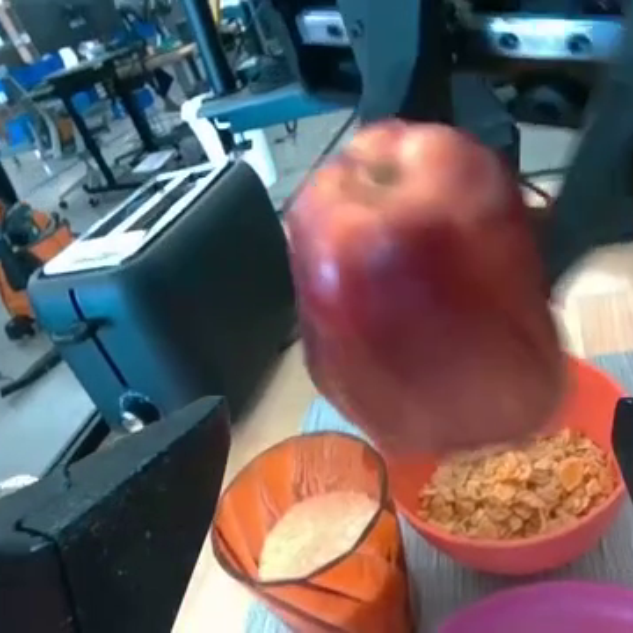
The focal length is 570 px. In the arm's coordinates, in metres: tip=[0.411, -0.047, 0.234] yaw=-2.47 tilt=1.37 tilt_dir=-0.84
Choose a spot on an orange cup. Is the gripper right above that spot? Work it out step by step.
Orange cup: at (350, 598)
Spot straight below the gripper: below the picture
Offset right in the picture ≈ -0.063 m
Offset up in the picture ≈ 0.072 m
Picture right, in the arm's axes = (cos(yaw), sin(yaw)) = (cos(-2.47), sin(-2.47)) = (-0.783, -0.622)
Picture up, in the arm's axes = (-sin(yaw), cos(yaw)) = (0.622, -0.783)
Move = offset right * picture right + offset up * picture up = -0.063 * (-0.783, -0.622) + 0.072 * (0.622, -0.783) = (0.094, -0.017) m
Target = tip + move = (0.411, -0.047) + (0.094, -0.017) = (0.505, -0.064) m
Length of the move = sqrt(0.094^2 + (-0.017)^2) = 0.096 m
Lined up (within 0.02 m)? 0.096 >= 0.02, so no
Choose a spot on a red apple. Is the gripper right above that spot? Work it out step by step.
Red apple: at (435, 359)
Spot straight below the gripper: below the picture
Offset right in the picture ≈ 0.004 m
Offset up in the picture ≈ 0.012 m
Picture right, in the arm's axes = (cos(yaw), sin(yaw)) = (cos(-2.47), sin(-2.47)) = (-0.783, -0.622)
Picture up, in the arm's axes = (-sin(yaw), cos(yaw)) = (0.622, -0.783)
Move = offset right * picture right + offset up * picture up = 0.004 * (-0.783, -0.622) + 0.012 * (0.622, -0.783) = (0.004, -0.012) m
Target = tip + move = (0.411, -0.047) + (0.004, -0.012) = (0.415, -0.059) m
Length of the move = sqrt(0.004^2 + (-0.012)^2) = 0.013 m
Lined up (within 0.02 m)? 0.013 < 0.02, so yes
